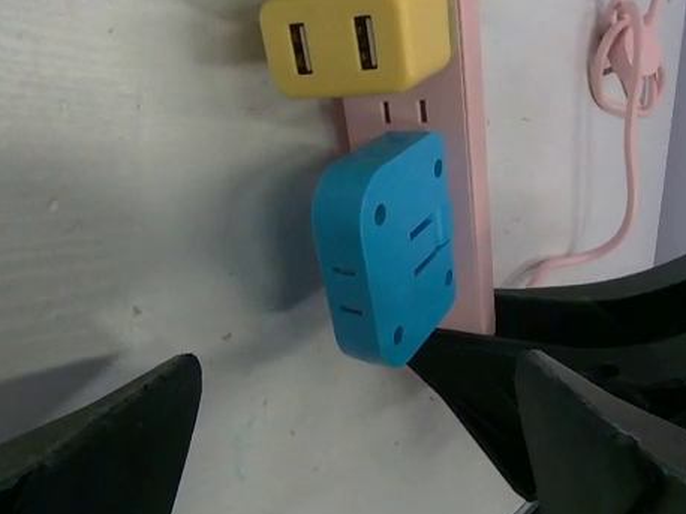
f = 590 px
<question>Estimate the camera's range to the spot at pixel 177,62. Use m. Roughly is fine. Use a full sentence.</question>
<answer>Along the camera's viewing axis, the spot at pixel 177,62 is 0.16 m out.</answer>
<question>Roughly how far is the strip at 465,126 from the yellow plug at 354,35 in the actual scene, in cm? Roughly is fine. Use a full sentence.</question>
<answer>The actual distance between the strip at 465,126 and the yellow plug at 354,35 is close to 6 cm.</answer>
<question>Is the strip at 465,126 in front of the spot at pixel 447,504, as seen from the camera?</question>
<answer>Yes.</answer>
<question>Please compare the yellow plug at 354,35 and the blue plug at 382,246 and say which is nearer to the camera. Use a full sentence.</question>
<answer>In the depth comparison of the yellow plug at 354,35 and the blue plug at 382,246, the closer one is the yellow plug.</answer>
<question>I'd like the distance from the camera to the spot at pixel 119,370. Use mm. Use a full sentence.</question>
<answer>The camera is separated from the spot at pixel 119,370 by 159 mm.</answer>
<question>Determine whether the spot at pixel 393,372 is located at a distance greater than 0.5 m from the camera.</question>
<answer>No.</answer>
